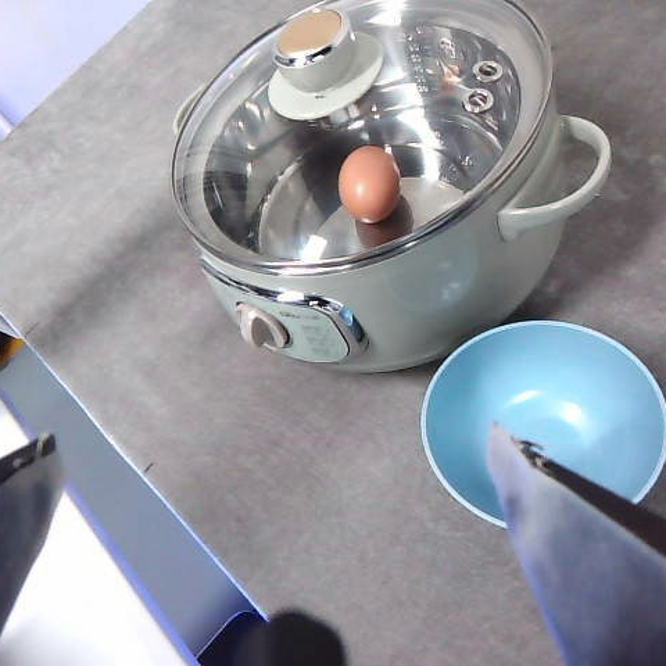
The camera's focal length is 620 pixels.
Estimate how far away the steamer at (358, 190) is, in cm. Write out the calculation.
Real size ≈ 23.0 cm
Opposite edges: (208, 282), (552, 73)
Apparent size = √((552 - 208)² + (282 - 73)²) = 403 px
Depth = focal length × real size / apparent size = 620 × 23.0 / 403 = 35.4 cm
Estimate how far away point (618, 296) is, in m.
0.409
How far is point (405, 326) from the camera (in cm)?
36.7
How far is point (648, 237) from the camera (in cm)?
42.2
